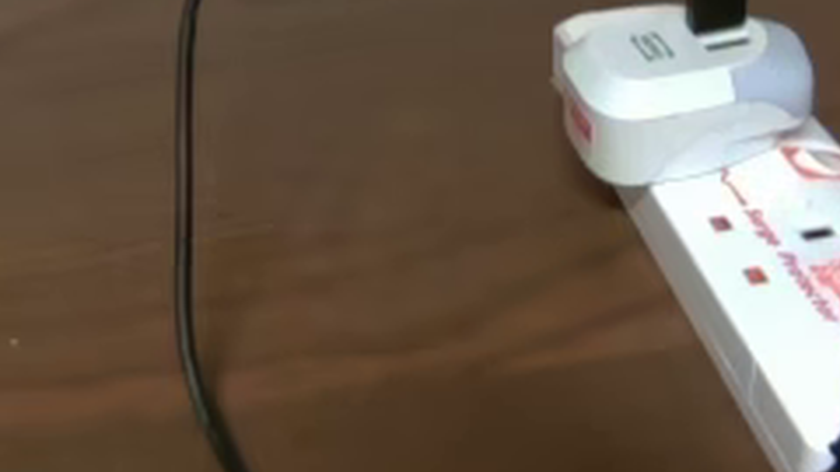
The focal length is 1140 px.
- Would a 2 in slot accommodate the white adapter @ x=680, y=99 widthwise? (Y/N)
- N.
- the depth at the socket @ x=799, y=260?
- ~30.4 cm.
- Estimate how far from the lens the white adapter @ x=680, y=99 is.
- ~34.2 cm.
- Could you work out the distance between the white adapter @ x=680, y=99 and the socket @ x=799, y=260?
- ~6.0 cm.
